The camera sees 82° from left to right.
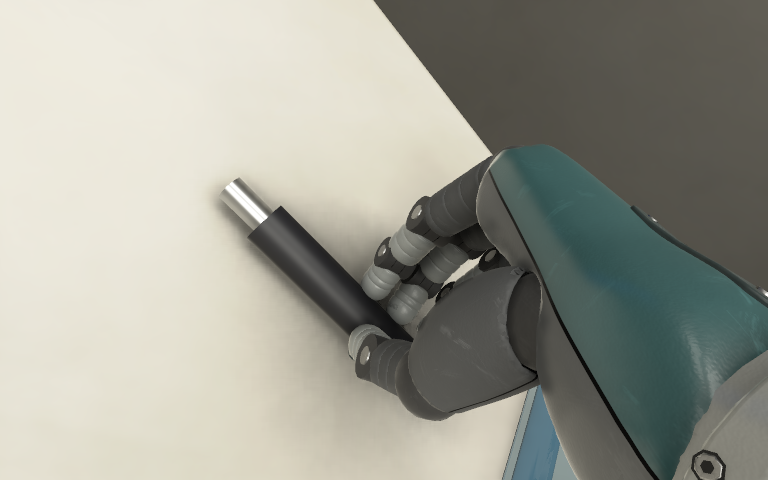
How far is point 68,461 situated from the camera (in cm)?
13.7

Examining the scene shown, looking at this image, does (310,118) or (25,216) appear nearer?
(25,216)

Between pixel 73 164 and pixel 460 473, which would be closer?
pixel 73 164

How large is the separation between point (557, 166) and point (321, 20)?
0.20m

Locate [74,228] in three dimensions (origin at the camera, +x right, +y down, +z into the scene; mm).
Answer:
(-111, -4, 158)

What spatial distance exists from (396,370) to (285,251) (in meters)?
0.07

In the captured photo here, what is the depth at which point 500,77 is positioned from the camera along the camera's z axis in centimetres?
61.4

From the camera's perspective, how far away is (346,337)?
203mm

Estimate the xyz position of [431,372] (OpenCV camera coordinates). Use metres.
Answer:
(0.012, 0.034, 0.113)

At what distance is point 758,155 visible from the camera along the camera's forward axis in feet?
1.64

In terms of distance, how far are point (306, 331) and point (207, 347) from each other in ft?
0.14

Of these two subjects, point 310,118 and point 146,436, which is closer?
point 146,436

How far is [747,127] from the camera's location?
49.1cm

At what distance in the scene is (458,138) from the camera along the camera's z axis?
11.65 inches

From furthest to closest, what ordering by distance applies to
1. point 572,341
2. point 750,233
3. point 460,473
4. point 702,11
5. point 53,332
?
point 750,233 > point 702,11 > point 460,473 > point 53,332 > point 572,341

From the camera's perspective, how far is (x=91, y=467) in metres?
0.14

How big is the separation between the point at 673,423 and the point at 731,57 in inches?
22.05

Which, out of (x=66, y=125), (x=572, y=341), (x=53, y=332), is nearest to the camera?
(x=572, y=341)

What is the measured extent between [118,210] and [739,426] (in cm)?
18.7

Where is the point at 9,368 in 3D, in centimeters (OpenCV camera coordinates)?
(-11.6, 4.0, 13.6)

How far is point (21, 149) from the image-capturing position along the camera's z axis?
0.16 metres

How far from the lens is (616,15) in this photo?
49.9 cm

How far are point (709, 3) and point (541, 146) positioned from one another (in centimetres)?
47.7
